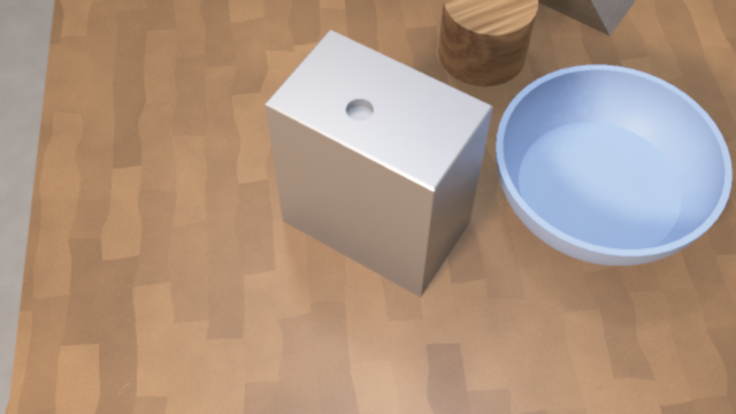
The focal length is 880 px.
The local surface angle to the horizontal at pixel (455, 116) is 0 degrees.
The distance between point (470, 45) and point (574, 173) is 6.8 centimeters.
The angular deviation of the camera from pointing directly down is 32 degrees.
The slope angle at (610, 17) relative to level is 49 degrees.
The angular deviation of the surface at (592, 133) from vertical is 90 degrees.
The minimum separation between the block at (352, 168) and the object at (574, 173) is 1.0 centimeters.
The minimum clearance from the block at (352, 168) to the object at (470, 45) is 6.2 centimeters.
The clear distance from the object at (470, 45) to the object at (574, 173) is 2.2 centimeters.
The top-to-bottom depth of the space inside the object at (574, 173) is 2.3 centimeters.
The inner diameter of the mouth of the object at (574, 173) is 8.3 centimeters.
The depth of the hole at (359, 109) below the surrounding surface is 0.4 centimeters.
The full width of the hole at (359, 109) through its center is 0.9 centimeters.
